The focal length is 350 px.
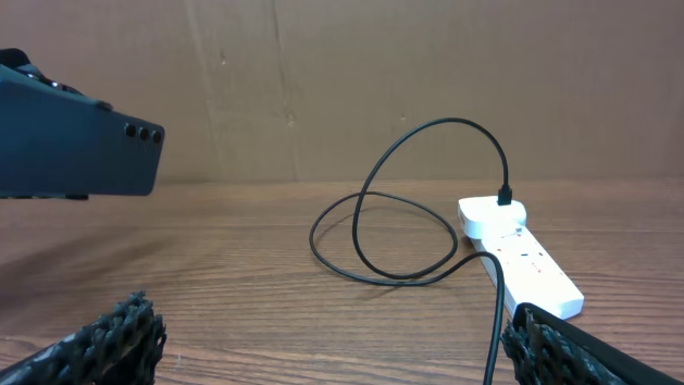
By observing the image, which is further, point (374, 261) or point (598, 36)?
point (598, 36)

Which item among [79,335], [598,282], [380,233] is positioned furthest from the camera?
[380,233]

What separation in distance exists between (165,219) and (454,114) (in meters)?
0.491

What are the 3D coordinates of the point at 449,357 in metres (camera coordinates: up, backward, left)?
(-0.137, -0.295, -0.090)

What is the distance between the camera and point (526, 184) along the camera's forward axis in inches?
22.71

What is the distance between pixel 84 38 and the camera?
0.603m

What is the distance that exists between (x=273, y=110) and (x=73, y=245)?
36.3 cm

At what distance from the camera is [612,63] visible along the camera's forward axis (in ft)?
1.656

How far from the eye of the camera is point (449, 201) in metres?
0.541

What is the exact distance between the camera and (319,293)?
379 millimetres

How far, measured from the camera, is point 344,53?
55.0 cm

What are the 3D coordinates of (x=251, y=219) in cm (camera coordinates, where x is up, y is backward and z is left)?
(-4.0, -53.8, 13.7)

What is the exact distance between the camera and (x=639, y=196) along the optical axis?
51.2 cm

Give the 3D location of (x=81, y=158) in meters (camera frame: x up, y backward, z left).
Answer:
(0.030, -0.304, 0.228)

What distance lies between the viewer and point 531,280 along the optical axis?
33.2 centimetres

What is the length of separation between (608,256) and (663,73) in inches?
12.20

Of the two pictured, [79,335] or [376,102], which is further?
[376,102]

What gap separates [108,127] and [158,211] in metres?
0.301

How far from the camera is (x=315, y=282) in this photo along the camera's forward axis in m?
0.394

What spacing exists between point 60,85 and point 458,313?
1.380ft

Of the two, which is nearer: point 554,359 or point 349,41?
point 554,359

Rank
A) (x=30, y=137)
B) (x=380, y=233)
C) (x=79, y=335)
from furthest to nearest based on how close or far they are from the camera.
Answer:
(x=380, y=233) → (x=30, y=137) → (x=79, y=335)

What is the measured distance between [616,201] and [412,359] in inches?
16.29
